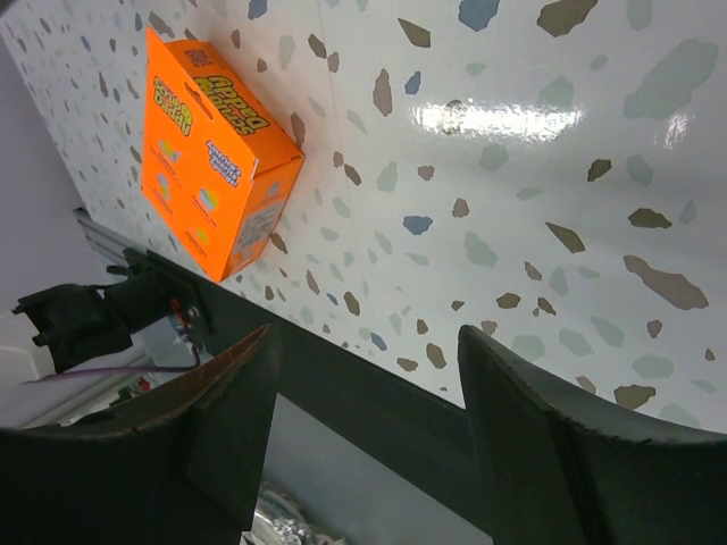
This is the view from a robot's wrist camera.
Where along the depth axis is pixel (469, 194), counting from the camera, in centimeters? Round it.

21 cm or so.

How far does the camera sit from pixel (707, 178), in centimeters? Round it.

14 cm from the camera.

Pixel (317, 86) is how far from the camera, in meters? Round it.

Its depth is about 0.24 m.

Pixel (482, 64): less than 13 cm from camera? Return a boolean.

False

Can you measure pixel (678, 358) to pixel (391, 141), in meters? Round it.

Approximately 0.16 m.

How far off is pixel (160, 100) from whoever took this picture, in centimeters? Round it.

It's 28 cm away.

